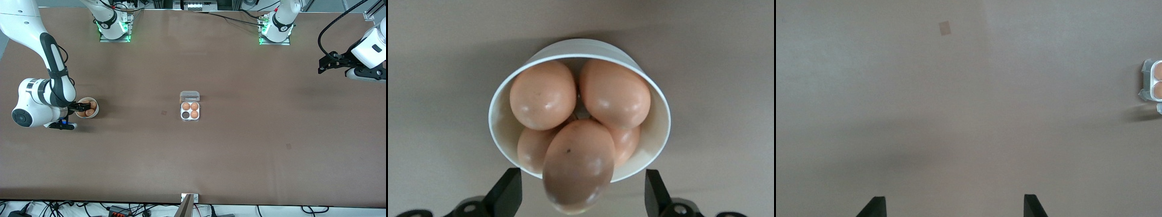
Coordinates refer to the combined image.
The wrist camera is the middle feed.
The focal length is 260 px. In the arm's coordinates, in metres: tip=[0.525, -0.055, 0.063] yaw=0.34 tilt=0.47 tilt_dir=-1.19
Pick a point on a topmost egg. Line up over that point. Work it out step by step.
Topmost egg: at (578, 165)
Spot straight below the gripper: (585, 178)
Offset right in the picture ~ -0.003 m
Offset up in the picture ~ 0.025 m
Picture right, in the arm's axes = (cos(yaw), sin(yaw)) = (cos(0.34), sin(0.34)) = (0.943, 0.333)
Picture up, in the arm's axes = (-sin(yaw), cos(yaw)) = (-0.333, 0.943)
Move = offset right * picture right + offset up * picture up = -0.003 * (0.943, 0.333) + 0.025 * (-0.333, 0.943) = (-0.011, 0.023) m
Goal = tip + move = (0.525, -0.055) + (-0.011, 0.023) = (0.514, -0.032) m
Distance to move = sqrt((-0.011)**2 + 0.023**2) = 0.025 m
Lined up before moving (within 0.02 m)? 0.025 >= 0.02, so no
